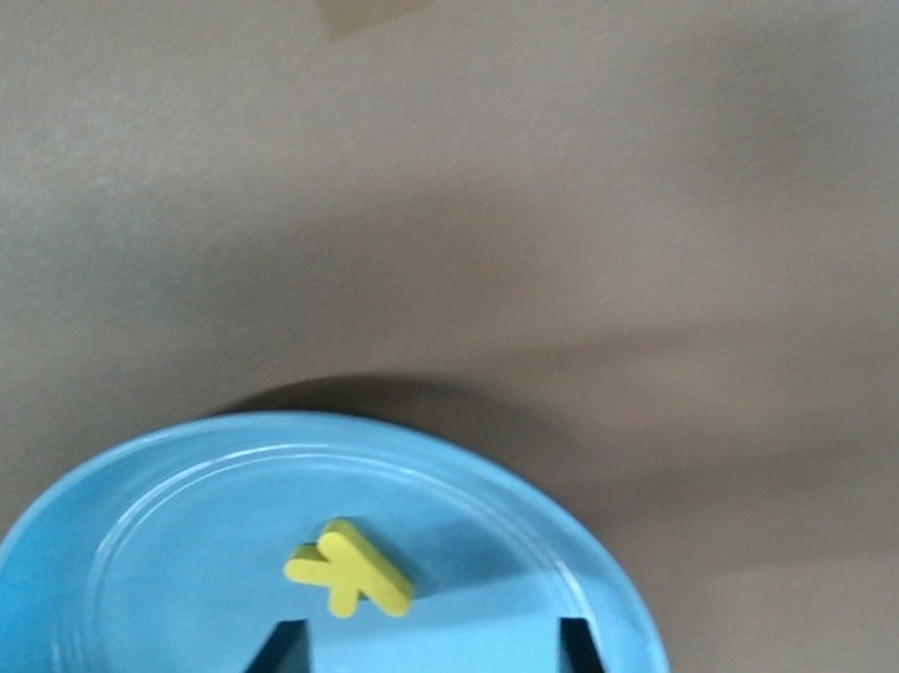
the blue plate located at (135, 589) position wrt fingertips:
Left 8.9 centimetres, up 0.6 centimetres, forward 2.3 centimetres.
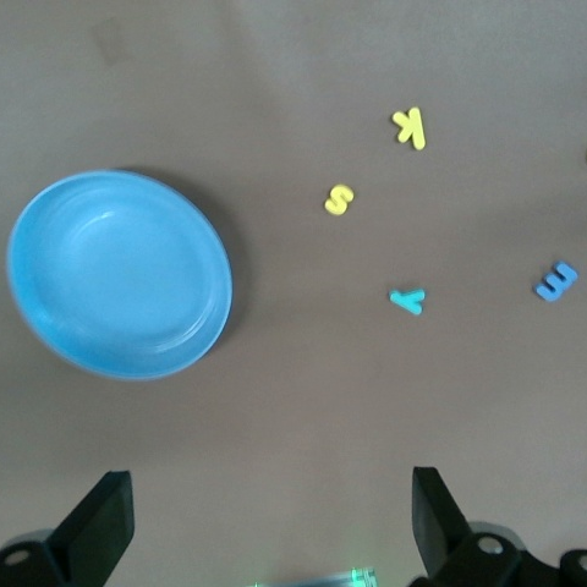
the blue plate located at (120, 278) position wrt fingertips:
Left 16.2 centimetres, up 5.7 centimetres, forward 28.3 centimetres.
